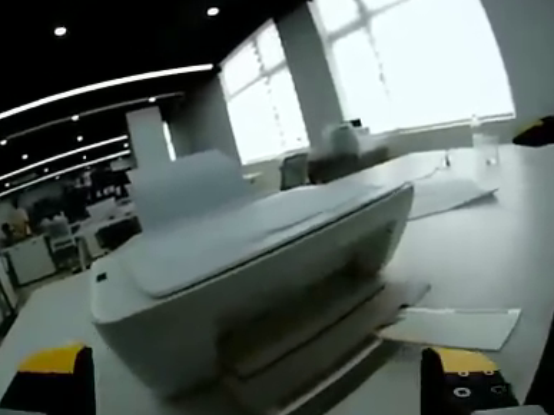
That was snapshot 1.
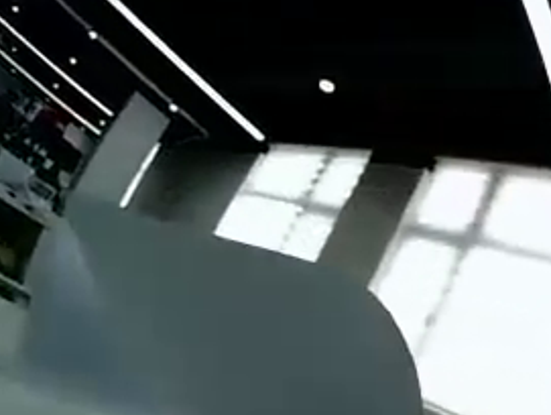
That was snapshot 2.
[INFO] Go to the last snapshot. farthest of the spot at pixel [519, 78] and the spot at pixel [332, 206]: spot at pixel [332, 206]
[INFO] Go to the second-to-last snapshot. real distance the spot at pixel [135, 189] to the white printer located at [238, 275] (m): 0.4
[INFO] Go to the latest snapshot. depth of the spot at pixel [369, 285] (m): 3.1
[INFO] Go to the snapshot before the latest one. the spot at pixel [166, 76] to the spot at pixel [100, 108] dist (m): 1.3
